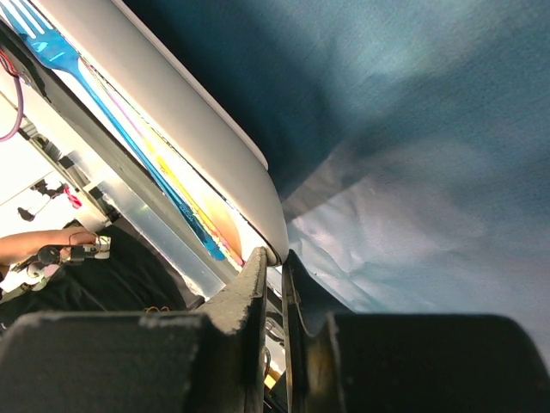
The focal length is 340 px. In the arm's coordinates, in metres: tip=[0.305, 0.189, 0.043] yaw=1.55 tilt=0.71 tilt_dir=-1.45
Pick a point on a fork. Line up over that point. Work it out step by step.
Fork: at (56, 55)
Going straight down, the gripper lands at: (325, 200)
Error right in the picture ~ -0.171 m
Error up in the picture ~ 0.027 m
Picture right, in the arm's axes = (cos(yaw), sin(yaw)) = (cos(1.55), sin(1.55)) = (0.021, 1.000)
Picture up, in the arm's axes = (-sin(yaw), cos(yaw)) = (-1.000, 0.021)
Move = error right * picture right + error up * picture up = -0.171 * (0.021, 1.000) + 0.027 * (-1.000, 0.021) = (-0.031, -0.170) m
Target = tip + move = (0.305, 0.189) + (-0.031, -0.170) = (0.274, 0.019) m
Distance to move = sqrt((-0.031)**2 + (-0.170)**2) = 0.173 m
Lined up to begin with (within 0.02 m)? 0.173 >= 0.02, so no
